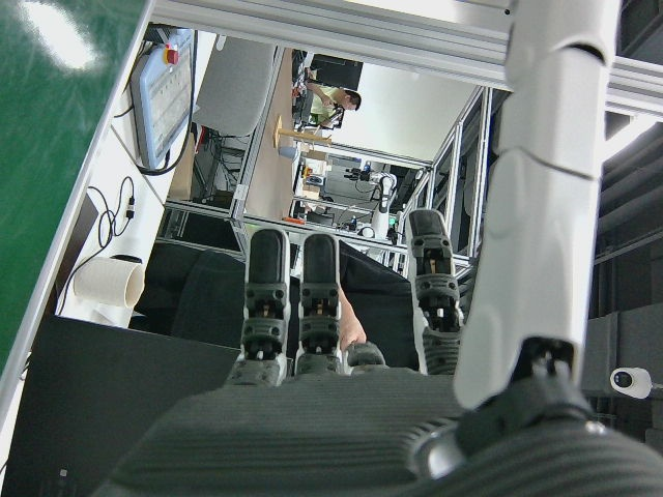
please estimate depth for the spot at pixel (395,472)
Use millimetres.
83 mm
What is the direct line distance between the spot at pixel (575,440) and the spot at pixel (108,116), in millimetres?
298 mm
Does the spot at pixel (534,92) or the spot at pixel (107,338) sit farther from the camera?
The spot at pixel (107,338)
